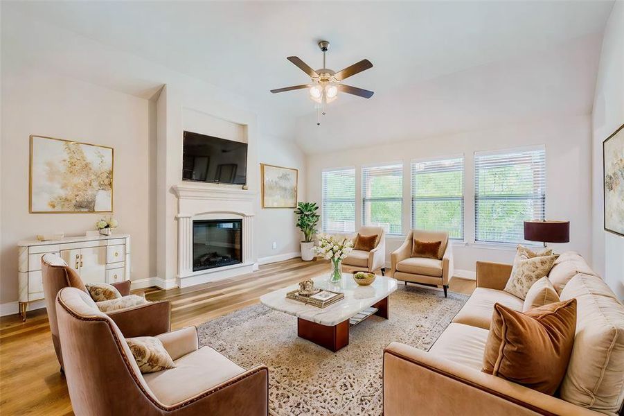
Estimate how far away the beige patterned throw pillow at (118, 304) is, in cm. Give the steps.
Edges: (98, 308), (145, 298)
Real size ≈ 32.0 cm
Size in the image = √((145 - 98)² + (308 - 298)²) = 48 px
Focal length ≈ 270 px
Depth = focal length × real size / size in the image = 270 × 32.0 / 48 = 180.0 cm
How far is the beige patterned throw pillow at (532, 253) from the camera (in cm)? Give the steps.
Edges: (515, 254), (552, 249)
Real size ≈ 38.6 cm
Size in the image = √((552 - 515)² + (254 - 249)²) = 37 px
Depth = focal length × real size / size in the image = 270 × 38.6 / 37 = 281.7 cm
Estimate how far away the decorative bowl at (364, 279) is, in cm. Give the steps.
Edges: (353, 277), (375, 277)
Real size ≈ 25.3 cm
Size in the image = 375 - 353 = 22 px
Depth = focal length × real size / size in the image = 270 × 25.3 / 22 = 310.5 cm
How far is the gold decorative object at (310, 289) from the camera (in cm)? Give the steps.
Edges: (297, 290), (320, 290)
Real size ≈ 22.2 cm
Size in the image = 320 - 297 = 23 px
Depth = focal length × real size / size in the image = 270 × 22.2 / 23 = 260.6 cm
